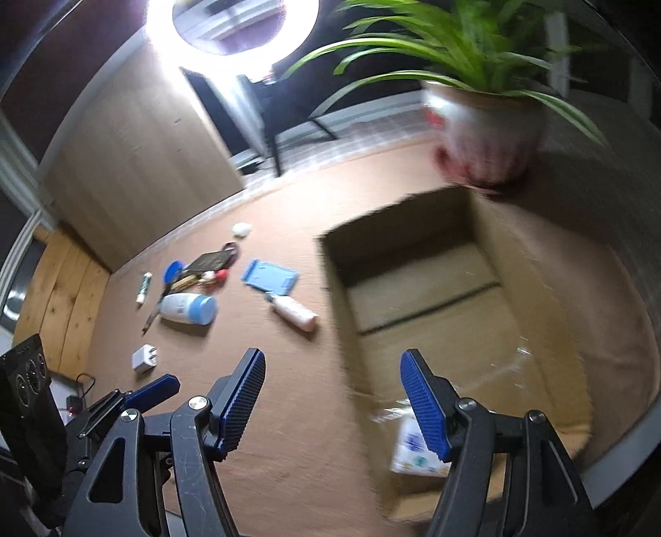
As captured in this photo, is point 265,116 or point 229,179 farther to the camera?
point 229,179

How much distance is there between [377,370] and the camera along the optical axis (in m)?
0.23

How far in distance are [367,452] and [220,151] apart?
0.52 metres

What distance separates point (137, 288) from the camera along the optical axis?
46.8 cm

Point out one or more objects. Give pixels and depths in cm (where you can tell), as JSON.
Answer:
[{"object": "tissue pack", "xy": [409, 450], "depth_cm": 15.3}, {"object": "box", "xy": [339, 298]}]

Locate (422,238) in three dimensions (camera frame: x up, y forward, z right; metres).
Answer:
(0.054, 0.267, 0.100)

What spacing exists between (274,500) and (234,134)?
675mm

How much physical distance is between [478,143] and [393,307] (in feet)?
0.67

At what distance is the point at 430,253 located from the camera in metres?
0.26

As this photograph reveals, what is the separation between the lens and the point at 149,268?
48.3 cm

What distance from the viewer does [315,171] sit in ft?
1.38

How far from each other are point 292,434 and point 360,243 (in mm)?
208

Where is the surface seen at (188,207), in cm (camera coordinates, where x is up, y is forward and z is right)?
(17.8, 49.3, -32.4)

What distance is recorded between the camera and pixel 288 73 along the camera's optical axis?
12.29 inches

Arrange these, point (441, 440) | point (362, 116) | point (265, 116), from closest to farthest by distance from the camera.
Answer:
point (441, 440) → point (265, 116) → point (362, 116)

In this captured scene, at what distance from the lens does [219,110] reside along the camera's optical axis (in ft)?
1.39

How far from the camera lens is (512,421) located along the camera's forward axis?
64 millimetres

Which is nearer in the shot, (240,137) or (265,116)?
(265,116)
